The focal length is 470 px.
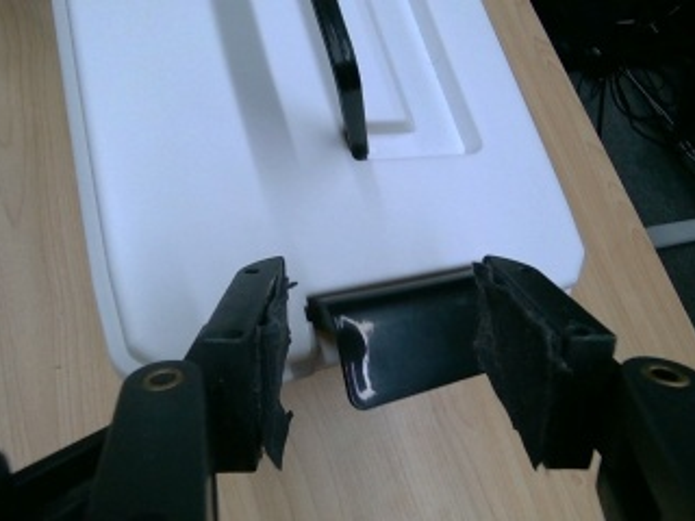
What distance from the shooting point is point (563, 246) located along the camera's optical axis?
19.7 centimetres

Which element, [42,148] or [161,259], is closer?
[161,259]

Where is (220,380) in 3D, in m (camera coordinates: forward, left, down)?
(0.071, 0.019, 0.018)

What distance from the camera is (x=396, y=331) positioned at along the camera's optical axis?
141 mm

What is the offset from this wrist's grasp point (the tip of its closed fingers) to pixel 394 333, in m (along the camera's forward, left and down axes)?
(0.028, -0.006, 0.015)

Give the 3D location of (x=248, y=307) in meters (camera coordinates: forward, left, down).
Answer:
(0.081, 0.017, 0.008)

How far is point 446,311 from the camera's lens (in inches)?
5.51

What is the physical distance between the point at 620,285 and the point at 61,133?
0.43 m

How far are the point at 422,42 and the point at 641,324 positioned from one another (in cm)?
31.9

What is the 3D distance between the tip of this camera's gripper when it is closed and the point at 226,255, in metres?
0.05

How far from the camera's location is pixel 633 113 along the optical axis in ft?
5.27

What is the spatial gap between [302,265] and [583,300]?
1.021 feet

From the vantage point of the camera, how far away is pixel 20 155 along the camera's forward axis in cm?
27.0

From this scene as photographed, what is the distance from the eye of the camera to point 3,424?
0.22m

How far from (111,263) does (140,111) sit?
5.0cm

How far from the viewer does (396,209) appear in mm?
169

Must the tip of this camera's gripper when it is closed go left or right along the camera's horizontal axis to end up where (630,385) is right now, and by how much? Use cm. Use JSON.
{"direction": "right", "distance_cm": 3.2}

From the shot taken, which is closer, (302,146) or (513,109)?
(302,146)

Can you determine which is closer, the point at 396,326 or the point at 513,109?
the point at 396,326

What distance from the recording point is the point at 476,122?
201mm

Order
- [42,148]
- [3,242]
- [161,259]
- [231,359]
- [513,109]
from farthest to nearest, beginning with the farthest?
[42,148] → [3,242] → [513,109] → [161,259] → [231,359]

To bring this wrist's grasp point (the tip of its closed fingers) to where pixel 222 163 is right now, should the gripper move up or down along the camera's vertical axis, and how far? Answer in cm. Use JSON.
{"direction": "up", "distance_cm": 3.8}

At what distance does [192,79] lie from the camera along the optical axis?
0.16 m

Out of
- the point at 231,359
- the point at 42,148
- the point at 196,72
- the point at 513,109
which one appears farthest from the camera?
the point at 42,148

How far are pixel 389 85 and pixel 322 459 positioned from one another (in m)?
0.20

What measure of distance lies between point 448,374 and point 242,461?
7.9 centimetres

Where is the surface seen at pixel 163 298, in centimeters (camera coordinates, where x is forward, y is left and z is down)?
(12.9, 5.0, 1.0)
